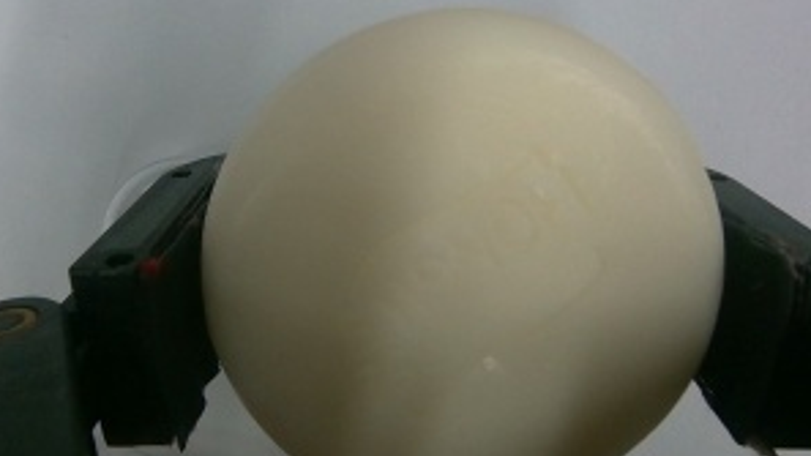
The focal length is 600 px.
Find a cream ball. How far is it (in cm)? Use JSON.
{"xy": [462, 238], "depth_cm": 6.7}
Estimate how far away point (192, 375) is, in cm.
7.7
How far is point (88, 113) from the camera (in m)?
0.160
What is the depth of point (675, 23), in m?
0.149
